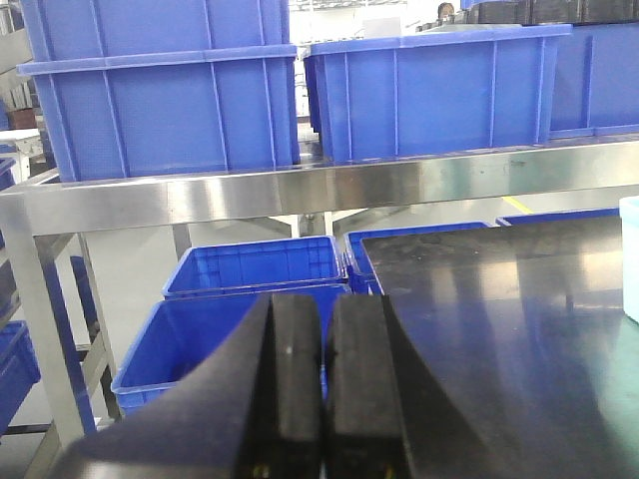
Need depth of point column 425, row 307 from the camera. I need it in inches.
Around 18.5 inches.
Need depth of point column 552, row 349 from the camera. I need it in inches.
Around 15.3 inches.
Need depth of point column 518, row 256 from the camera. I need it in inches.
Around 22.2 inches.
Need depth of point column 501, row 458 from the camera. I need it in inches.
Around 11.9 inches.
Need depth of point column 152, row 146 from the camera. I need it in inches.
Around 26.1 inches.
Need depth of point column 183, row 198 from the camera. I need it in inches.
Around 25.0 inches.
